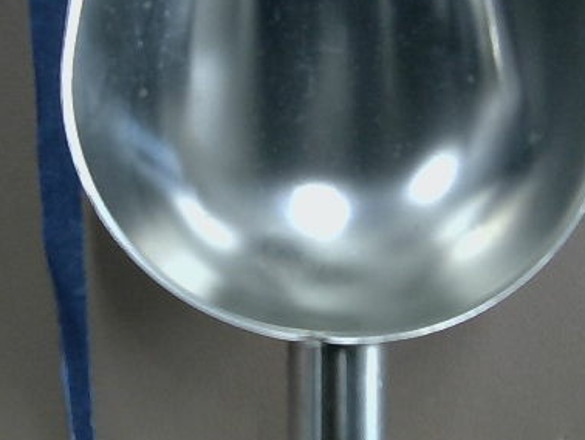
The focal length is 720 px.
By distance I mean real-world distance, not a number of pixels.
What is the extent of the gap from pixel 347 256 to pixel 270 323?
22 mm

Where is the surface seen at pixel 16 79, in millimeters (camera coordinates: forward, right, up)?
(168, -65, 33)

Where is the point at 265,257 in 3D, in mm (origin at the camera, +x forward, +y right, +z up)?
(129, -5, -7)

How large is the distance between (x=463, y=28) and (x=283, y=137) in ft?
0.135

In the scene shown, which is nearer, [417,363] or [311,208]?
[311,208]

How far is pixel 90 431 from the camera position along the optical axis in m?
0.175

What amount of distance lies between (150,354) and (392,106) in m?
0.084

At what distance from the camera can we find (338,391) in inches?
4.12

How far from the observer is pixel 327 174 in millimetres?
137

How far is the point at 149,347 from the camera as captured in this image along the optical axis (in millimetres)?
174

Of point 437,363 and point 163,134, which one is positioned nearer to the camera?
point 163,134

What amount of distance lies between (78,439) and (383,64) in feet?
0.380

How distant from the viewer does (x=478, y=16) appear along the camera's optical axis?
14.3 centimetres

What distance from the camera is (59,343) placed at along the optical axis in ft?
0.568

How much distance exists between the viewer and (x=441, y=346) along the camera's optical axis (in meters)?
0.178

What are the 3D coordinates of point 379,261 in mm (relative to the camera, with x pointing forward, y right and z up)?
(131, 16, -7)

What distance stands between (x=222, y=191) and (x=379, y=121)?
3.4 centimetres

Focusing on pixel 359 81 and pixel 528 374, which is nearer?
pixel 359 81

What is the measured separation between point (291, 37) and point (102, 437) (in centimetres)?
10.7

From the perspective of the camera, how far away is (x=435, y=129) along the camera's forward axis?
14.0 centimetres

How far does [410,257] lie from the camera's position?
13.1cm
